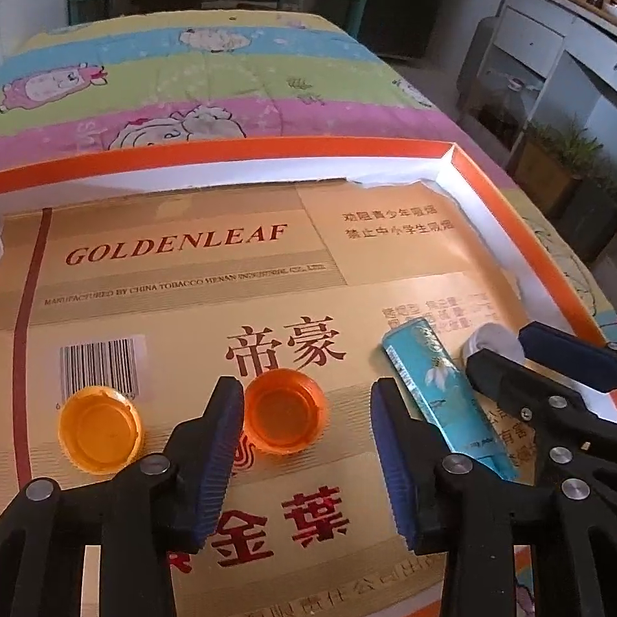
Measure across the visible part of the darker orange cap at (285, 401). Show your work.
True size ≈ 3.2 cm
Endpoints: (284, 456), (287, 368)
Size in pixels = √((287 − 284)² + (456 − 368)²) = 88 px
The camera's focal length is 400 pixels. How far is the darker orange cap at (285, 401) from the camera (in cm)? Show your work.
Depth = focal length × true size / size in pixels = 400 × 3.2 / 88 = 14.5 cm
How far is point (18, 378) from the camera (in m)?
0.125
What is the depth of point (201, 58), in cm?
36.2
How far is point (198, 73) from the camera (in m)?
0.333
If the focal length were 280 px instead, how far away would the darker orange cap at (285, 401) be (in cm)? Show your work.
Depth = focal length × true size / size in pixels = 280 × 3.2 / 88 = 10.2 cm
